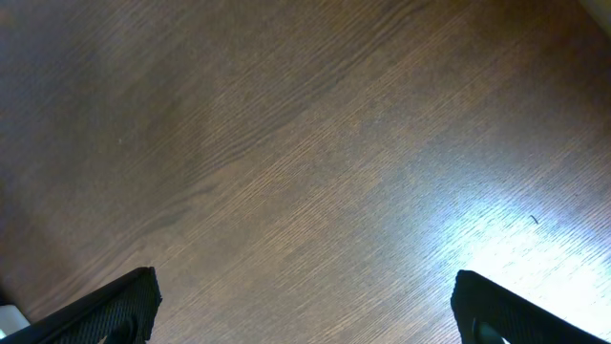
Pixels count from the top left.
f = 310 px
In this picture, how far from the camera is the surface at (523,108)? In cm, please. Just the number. 28.9
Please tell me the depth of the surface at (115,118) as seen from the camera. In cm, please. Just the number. 31.3
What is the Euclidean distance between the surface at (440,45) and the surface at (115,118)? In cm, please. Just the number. 32.9
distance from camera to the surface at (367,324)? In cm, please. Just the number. 30.3
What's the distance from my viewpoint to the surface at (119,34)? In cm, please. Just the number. 31.1
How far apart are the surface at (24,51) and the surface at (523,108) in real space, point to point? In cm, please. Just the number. 50.0
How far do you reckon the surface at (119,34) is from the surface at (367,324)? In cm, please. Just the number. 38.0
